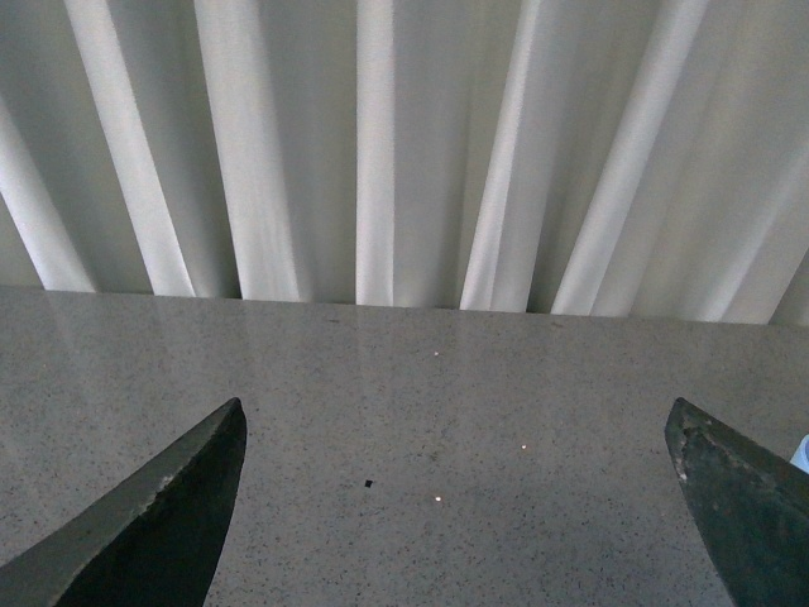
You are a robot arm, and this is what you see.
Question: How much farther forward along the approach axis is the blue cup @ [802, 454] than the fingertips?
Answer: 17.2 cm

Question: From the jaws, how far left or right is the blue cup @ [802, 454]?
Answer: right by 26.6 cm

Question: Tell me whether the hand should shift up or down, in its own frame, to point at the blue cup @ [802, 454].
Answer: down

